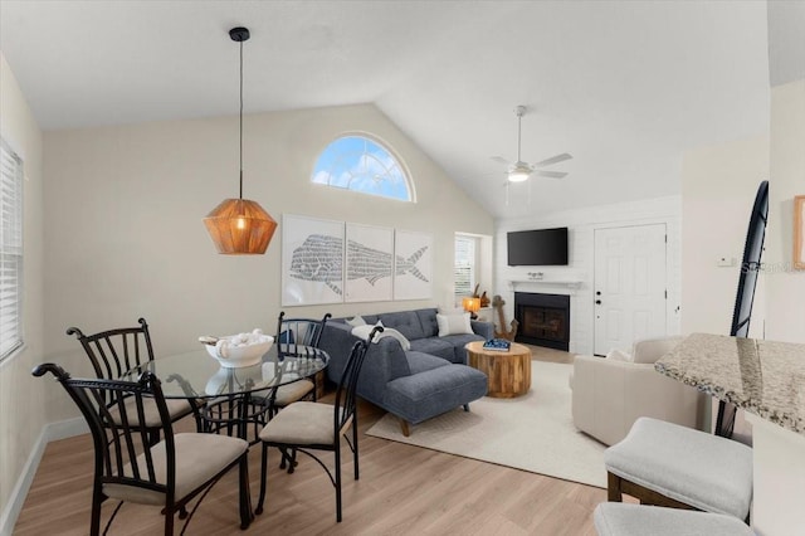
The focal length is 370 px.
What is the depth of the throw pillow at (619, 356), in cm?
301.8
